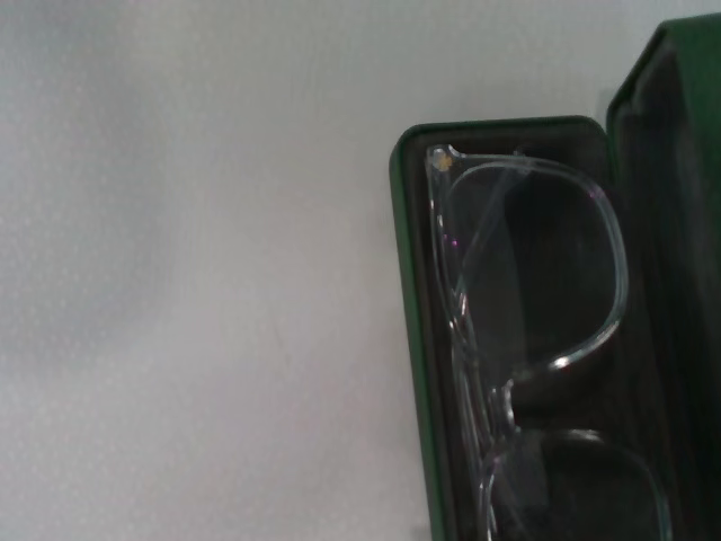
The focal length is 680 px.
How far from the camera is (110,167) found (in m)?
0.206

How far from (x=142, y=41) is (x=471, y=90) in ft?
0.347

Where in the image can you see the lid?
(676, 158)

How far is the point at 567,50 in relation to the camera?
0.765ft

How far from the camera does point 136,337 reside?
0.200 meters

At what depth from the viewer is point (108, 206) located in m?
0.204

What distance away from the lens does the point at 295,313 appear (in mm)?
208

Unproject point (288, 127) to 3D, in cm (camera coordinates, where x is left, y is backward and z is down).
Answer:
(2.5, -21.6, -4.6)

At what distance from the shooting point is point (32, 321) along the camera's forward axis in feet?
0.643

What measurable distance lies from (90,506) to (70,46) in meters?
0.136

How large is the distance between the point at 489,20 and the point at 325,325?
0.117 meters

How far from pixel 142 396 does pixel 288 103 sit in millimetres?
100

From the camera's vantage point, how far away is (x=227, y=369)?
20.2cm

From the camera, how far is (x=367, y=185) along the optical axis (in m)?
0.217

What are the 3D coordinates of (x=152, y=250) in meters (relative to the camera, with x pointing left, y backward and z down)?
(0.064, -0.204, -0.006)
